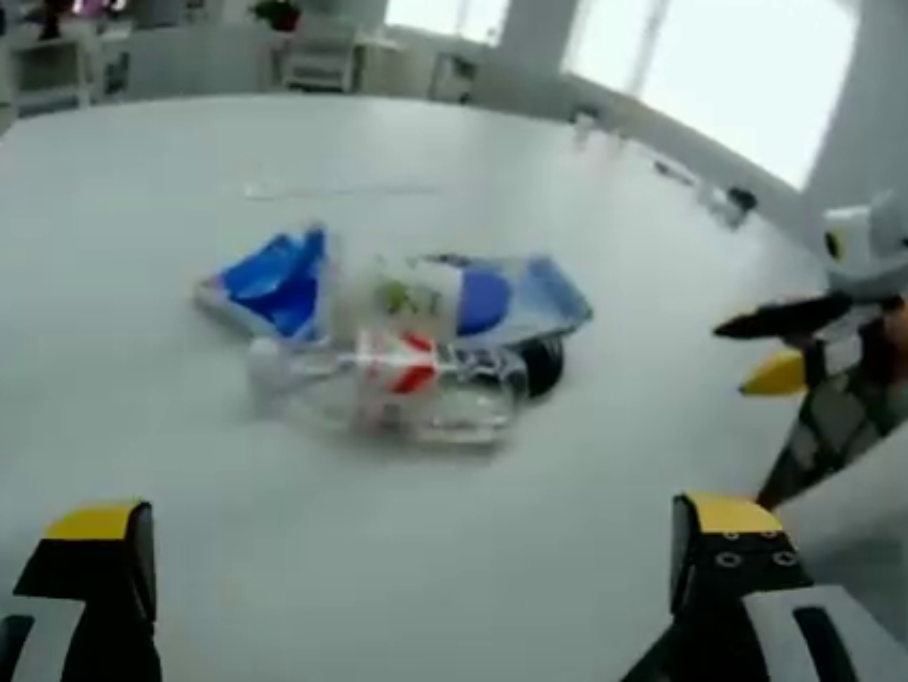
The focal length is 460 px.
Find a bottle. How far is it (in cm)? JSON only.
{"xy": [389, 383], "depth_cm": 26.1}
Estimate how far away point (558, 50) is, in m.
2.531
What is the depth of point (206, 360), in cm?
30.6
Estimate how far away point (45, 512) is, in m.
0.181
